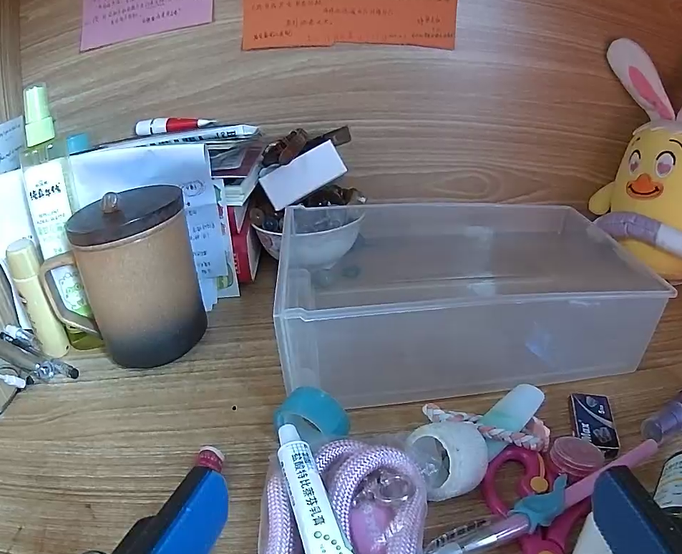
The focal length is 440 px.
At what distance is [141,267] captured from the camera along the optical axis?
267mm

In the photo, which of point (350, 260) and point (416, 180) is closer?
point (350, 260)

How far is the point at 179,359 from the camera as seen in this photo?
0.313 m

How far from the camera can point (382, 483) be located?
7.24 inches

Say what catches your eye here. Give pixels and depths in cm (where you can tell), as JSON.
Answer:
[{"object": "yellow plush chick", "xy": [676, 198], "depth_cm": 33.0}, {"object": "brown lidded mug", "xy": [139, 284], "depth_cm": 27.0}, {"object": "white tube", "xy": [318, 513], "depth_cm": 15.8}, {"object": "clear plastic bin", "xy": [469, 341]}]

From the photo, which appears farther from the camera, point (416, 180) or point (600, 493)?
point (416, 180)

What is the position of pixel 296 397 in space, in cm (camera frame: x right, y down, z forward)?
(-2.4, 6.2, 22.2)

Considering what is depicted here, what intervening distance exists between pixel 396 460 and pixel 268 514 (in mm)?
65

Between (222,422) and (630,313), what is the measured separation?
0.881 feet

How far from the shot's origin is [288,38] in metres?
0.389

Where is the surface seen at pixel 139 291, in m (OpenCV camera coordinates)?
(-0.135, 0.005, 0.273)

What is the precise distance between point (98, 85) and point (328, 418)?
1.366ft

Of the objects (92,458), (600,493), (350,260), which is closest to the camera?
(600,493)

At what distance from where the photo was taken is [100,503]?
7.84 inches

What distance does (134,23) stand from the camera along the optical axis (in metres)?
0.360

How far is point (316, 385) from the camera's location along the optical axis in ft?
0.792

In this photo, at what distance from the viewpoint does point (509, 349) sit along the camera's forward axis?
24.5 centimetres

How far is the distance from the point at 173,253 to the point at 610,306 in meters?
0.283
